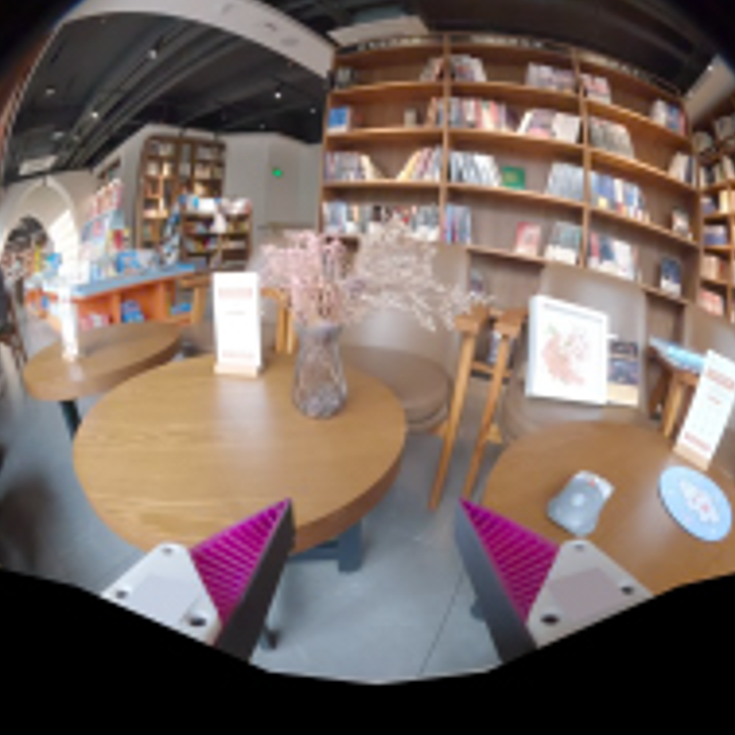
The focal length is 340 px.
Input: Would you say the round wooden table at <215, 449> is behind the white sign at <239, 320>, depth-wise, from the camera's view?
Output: no
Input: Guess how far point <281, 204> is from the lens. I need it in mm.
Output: It's roughly 5480 mm from the lens.
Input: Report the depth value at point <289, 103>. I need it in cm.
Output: It's 348.8 cm away.
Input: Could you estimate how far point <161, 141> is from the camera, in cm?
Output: Estimated at 362.1 cm.
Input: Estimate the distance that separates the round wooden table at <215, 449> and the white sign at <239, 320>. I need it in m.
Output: The distance is about 0.305 m.
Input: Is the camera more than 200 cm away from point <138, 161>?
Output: yes
